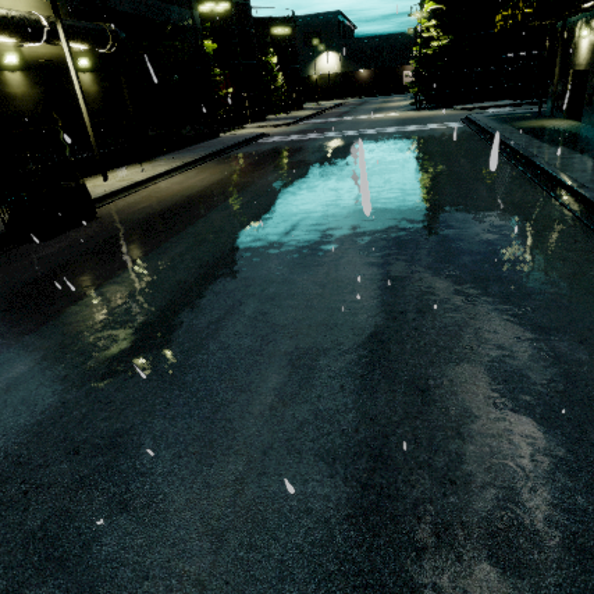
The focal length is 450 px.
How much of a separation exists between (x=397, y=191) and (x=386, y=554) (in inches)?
482

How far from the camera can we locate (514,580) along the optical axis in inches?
116

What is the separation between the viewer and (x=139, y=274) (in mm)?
9477

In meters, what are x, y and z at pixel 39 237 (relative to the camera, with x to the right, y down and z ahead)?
(-7.17, -1.66, 12.82)

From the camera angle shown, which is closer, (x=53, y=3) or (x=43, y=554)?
(x=43, y=554)

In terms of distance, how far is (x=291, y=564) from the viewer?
10.7 ft

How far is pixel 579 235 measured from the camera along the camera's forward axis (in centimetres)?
881

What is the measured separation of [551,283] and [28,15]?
2014cm

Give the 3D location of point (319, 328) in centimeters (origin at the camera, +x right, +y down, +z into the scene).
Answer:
(34, 47, 650)

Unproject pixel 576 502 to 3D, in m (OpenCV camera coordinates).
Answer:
(2.25, 1.65, 3.43)

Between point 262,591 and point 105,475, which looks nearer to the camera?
point 262,591

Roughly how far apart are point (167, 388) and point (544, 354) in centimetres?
465

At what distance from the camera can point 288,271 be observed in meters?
8.71

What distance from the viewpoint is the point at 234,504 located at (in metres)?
3.83

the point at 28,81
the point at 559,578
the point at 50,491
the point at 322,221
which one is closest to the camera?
the point at 559,578

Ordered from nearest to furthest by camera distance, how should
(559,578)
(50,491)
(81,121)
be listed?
(559,578) < (50,491) < (81,121)

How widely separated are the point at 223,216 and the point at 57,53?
1385 cm

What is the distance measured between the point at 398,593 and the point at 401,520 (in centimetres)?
58

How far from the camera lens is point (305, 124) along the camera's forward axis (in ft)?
143

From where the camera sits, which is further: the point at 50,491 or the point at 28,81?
the point at 28,81

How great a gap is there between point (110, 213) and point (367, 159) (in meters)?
11.3

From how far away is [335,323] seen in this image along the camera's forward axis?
6.60m

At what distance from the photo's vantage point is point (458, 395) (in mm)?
4783
